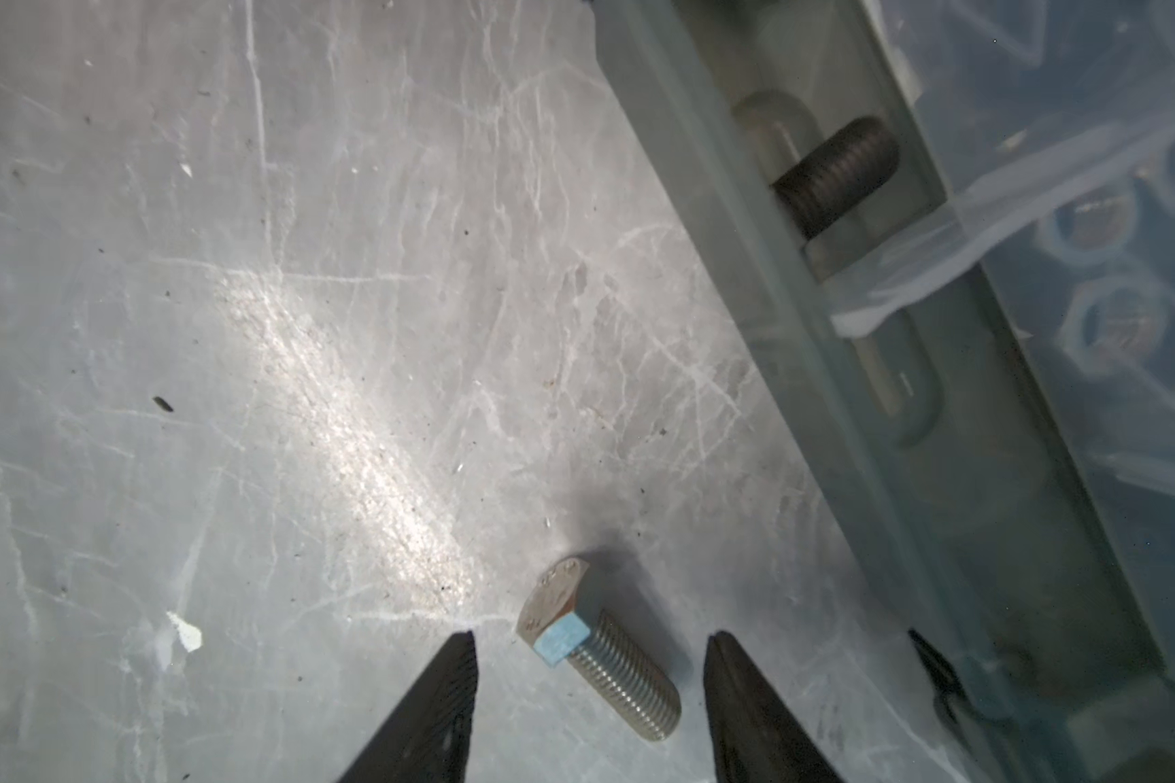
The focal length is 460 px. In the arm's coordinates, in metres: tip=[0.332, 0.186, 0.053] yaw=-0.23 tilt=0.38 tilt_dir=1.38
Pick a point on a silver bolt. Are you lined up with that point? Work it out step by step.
Silver bolt: at (566, 627)
Spot straight below the gripper: (587, 604)
Gap right in the picture: about -0.005 m
Gap up in the picture: about -0.003 m
Picture right, in the arm's axes = (cos(yaw), sin(yaw)) = (cos(-0.23), sin(-0.23)) = (0.974, -0.228)
Picture up, in the arm's axes = (-sin(yaw), cos(yaw)) = (0.228, 0.974)
Move = gap right * picture right + gap up * picture up = -0.005 * (0.974, -0.228) + (-0.003) * (0.228, 0.974) = (-0.006, -0.002) m
Goal = tip + move = (0.332, 0.186) + (-0.006, -0.002) = (0.326, 0.184) m
Length of the move = sqrt((-0.006)^2 + (-0.002)^2) = 0.006 m
Lined up (within 0.02 m)? 0.006 < 0.02, so yes
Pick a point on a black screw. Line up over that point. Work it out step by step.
Black screw: at (852, 162)
Spot straight below the gripper: (587, 604)
Gap right in the picture: about 0.059 m
Gap up in the picture: about 0.098 m
Picture right, in the arm's axes = (cos(yaw), sin(yaw)) = (cos(-0.23), sin(-0.23)) = (0.974, -0.228)
Picture up, in the arm's axes = (-sin(yaw), cos(yaw)) = (0.228, 0.974)
Move = gap right * picture right + gap up * picture up = 0.059 * (0.974, -0.228) + 0.098 * (0.228, 0.974) = (0.080, 0.082) m
Goal = tip + move = (0.332, 0.186) + (0.080, 0.082) = (0.412, 0.268) m
Length of the move = sqrt(0.080^2 + 0.082^2) = 0.115 m
Lined up before moving (within 0.02 m)? 0.115 >= 0.02, so no
